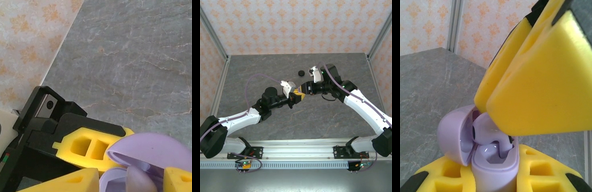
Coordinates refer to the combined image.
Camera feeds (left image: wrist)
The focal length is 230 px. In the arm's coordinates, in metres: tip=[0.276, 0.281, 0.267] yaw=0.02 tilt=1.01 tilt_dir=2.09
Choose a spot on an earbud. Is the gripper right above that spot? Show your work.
Earbud: at (141, 188)
Spot straight below the gripper: (141, 177)
Offset right in the picture ≈ 0.000 m
Offset up in the picture ≈ -0.004 m
Picture right, in the arm's axes = (cos(yaw), sin(yaw)) = (cos(0.02), sin(0.02)) = (1.000, 0.020)
Picture up, in the arm's axes = (-sin(yaw), cos(yaw)) = (-0.020, 1.000)
Move = offset right × picture right + offset up × picture up = 0.000 × (1.000, 0.020) + (-0.004) × (-0.020, 1.000) = (0.000, -0.004) m
New position = tip + move = (0.276, 0.281) + (0.000, -0.004) = (0.276, 0.277) m
Length of the move = √(0.000² + (-0.004)²) = 0.004 m
Lined up (within 0.02 m)? 0.004 < 0.02, so yes
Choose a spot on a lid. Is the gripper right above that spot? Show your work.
Lid: at (158, 150)
Spot straight below the gripper: (141, 177)
Offset right in the picture ≈ 0.010 m
Offset up in the picture ≈ 0.011 m
Picture right, in the arm's axes = (cos(yaw), sin(yaw)) = (cos(0.02), sin(0.02)) = (1.000, 0.020)
Picture up, in the arm's axes = (-sin(yaw), cos(yaw)) = (-0.020, 1.000)
Move = offset right × picture right + offset up × picture up = 0.010 × (1.000, 0.020) + 0.011 × (-0.020, 1.000) = (0.010, 0.011) m
New position = tip + move = (0.276, 0.281) + (0.010, 0.011) = (0.286, 0.292) m
Length of the move = √(0.010² + 0.011²) = 0.015 m
Lined up (within 0.02 m)? 0.015 < 0.02, so yes
